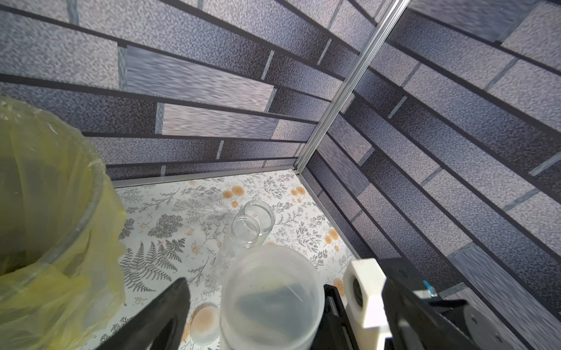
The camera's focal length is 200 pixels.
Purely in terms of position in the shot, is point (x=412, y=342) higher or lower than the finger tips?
lower

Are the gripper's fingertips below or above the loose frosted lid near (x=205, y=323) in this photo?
above

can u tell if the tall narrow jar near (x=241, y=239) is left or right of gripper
left

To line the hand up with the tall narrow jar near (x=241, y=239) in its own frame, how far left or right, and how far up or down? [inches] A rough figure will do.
left: 3 and down: 6

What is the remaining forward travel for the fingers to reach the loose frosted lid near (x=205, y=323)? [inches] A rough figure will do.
6

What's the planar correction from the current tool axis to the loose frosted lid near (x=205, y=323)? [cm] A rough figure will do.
left: 15 and down: 31

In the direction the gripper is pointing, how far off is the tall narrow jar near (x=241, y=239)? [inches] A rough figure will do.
7

